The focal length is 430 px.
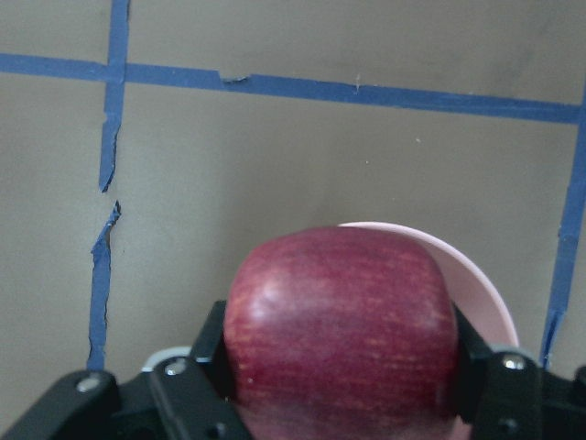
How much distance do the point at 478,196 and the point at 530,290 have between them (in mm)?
57

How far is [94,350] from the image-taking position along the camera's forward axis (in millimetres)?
237

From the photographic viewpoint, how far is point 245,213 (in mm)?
227

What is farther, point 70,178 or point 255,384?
point 70,178

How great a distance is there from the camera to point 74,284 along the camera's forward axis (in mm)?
234

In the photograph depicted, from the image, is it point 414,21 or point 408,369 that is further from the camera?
point 414,21

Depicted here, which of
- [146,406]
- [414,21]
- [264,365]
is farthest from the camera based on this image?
[414,21]

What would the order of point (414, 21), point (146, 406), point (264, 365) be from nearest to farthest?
point (146, 406) → point (264, 365) → point (414, 21)

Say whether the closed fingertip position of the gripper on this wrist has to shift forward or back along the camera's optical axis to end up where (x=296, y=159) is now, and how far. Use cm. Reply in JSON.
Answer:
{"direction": "forward", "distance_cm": 6.5}

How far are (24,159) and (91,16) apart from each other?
3.28 inches

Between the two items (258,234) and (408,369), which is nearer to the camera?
(408,369)

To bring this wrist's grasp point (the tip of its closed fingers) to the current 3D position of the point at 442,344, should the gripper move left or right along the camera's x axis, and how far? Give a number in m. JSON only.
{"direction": "right", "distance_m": 0.028}

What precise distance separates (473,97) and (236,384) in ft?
0.59

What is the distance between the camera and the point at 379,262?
126 millimetres

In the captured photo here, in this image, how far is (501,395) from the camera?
0.295 ft

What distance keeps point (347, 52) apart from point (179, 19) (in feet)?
0.29

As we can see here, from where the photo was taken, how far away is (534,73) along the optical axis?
0.21m

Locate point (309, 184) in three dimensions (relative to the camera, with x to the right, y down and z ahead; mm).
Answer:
(4, -18, 225)

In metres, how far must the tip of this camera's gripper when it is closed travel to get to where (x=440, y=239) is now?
0.09

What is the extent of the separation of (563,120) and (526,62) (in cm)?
3.5

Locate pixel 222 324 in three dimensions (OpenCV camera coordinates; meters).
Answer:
(-0.024, 0.033, 0.135)

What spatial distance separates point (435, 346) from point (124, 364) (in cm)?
18.6

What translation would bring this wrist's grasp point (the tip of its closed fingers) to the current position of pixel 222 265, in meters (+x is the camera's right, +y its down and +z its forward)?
(-0.054, -0.013, 0.071)

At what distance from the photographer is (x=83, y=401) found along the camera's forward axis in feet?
0.31

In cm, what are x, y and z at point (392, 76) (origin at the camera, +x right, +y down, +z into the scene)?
(4.7, -7.2, 21.8)

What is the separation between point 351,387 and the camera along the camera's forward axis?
11.2 cm

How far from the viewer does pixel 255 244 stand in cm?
22.9
